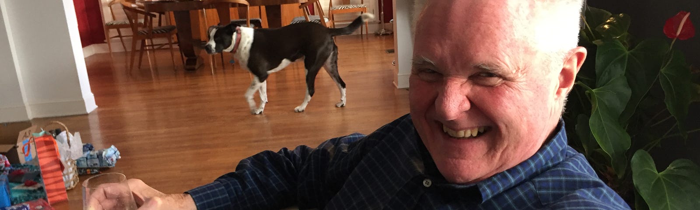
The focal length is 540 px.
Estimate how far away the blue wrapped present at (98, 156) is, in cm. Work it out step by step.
Edges: (76, 163), (120, 154)
True size: about 24.3 cm
Apparent size = sqrt((120 - 76)^2 + (163 - 154)^2) = 45 px
Distance from the camera = focal length * true size / apparent size = 540 * 24.3 / 45 = 291.6 cm
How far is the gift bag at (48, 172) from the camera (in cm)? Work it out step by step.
Edges: (43, 134), (59, 202)
True size: about 32.0 cm
Apparent size = sqrt((59 - 43)^2 + (202 - 134)^2) = 70 px
Distance from the camera = focal length * true size / apparent size = 540 * 32.0 / 70 = 246.9 cm
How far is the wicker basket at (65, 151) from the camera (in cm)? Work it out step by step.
Edges: (49, 122), (75, 186)
True size: about 34.2 cm
Apparent size = sqrt((75 - 49)^2 + (186 - 122)^2) = 69 px
Distance from the camera = focal length * true size / apparent size = 540 * 34.2 / 69 = 267.7 cm
